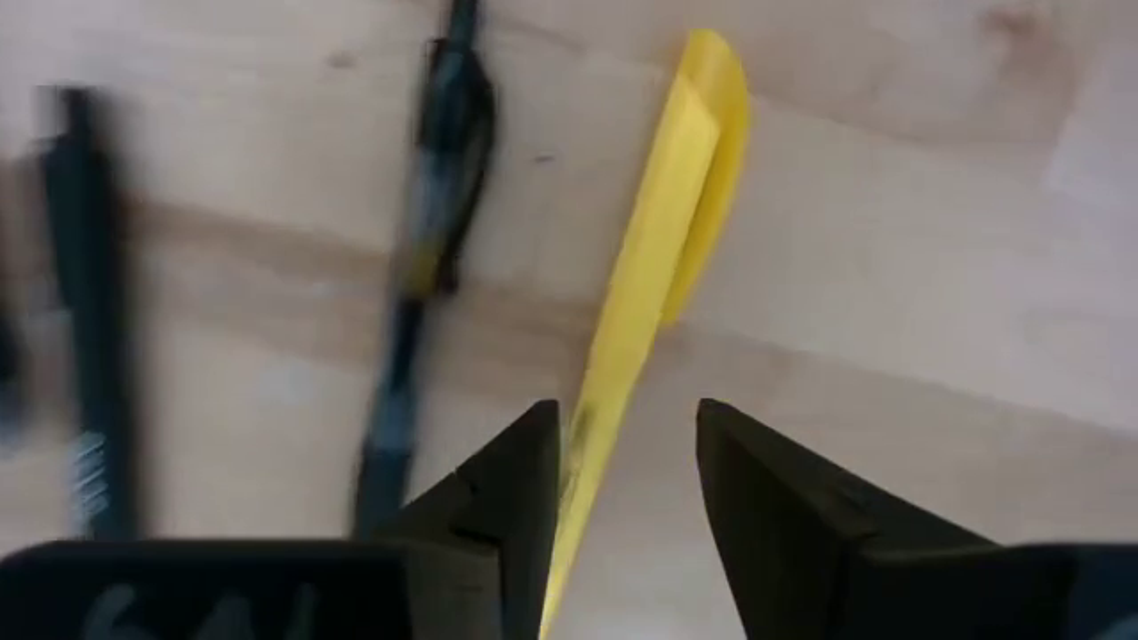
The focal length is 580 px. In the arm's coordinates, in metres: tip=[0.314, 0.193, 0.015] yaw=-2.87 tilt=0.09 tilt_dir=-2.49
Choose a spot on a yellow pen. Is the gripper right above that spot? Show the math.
Yellow pen: at (649, 267)
Where the gripper would land: (618, 394)
Offset right in the image: about 0.006 m
Offset up in the image: about 0.028 m
Image right, in the arm's axes = (cos(yaw), sin(yaw)) = (cos(-2.87), sin(-2.87)) = (-0.963, -0.268)
Image up, in the arm's axes = (-sin(yaw), cos(yaw)) = (0.268, -0.963)
Move = offset right * image right + offset up * image up = 0.006 * (-0.963, -0.268) + 0.028 * (0.268, -0.963) = (0.002, -0.029) m
Goal = tip + move = (0.314, 0.193) + (0.002, -0.029) = (0.316, 0.164) m
Length of the move = sqrt(0.002^2 + (-0.029)^2) = 0.029 m
Lined up (within 0.02 m)? 0.029 >= 0.02, so no
